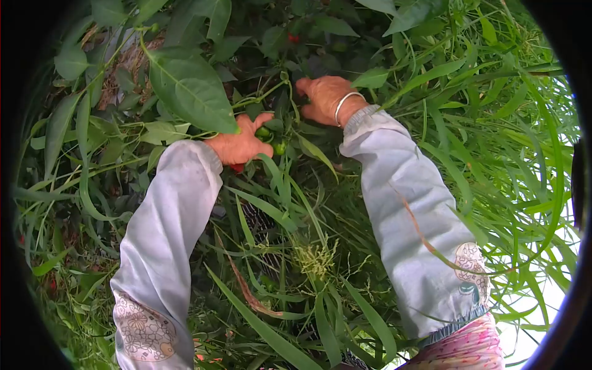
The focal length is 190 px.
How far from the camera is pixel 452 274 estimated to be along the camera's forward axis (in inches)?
4.85

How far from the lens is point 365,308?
124 mm

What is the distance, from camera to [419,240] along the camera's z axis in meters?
0.153

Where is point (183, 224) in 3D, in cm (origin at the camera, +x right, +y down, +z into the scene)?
(-12.9, 4.4, 18.1)

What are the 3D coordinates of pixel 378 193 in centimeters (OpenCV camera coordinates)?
(10.1, 1.0, 22.3)

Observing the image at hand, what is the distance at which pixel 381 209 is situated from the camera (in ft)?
0.738

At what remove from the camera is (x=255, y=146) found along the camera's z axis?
0.249 meters

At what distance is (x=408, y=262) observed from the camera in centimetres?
15.1

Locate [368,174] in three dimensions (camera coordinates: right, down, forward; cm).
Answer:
(8.9, -1.3, 22.7)

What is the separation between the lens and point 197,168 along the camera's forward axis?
0.197 metres

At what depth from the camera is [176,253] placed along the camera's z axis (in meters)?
0.159

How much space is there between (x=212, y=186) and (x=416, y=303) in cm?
24.5

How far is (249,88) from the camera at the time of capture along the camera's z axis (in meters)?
0.361
